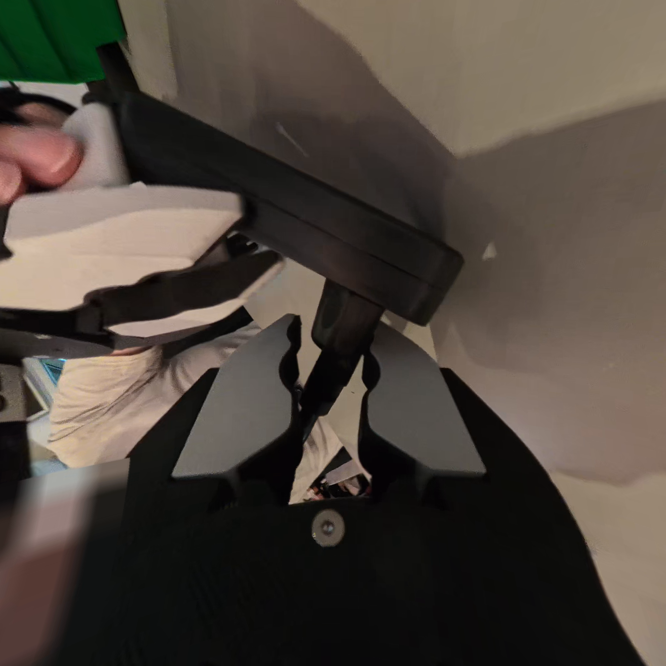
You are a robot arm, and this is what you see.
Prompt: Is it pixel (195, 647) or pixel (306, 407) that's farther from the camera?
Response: pixel (306, 407)

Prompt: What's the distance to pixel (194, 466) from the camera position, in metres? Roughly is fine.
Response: 0.06 m

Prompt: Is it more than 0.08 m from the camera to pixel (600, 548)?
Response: yes

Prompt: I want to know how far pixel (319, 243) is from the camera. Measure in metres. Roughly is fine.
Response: 0.08 m

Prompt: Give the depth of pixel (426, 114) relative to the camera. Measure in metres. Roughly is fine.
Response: 0.09 m

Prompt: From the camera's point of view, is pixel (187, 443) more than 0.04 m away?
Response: yes

